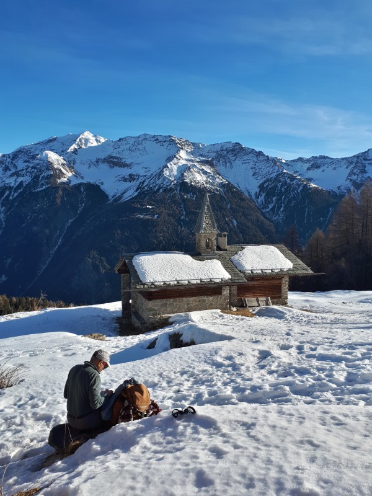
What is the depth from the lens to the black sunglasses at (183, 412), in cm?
556.2
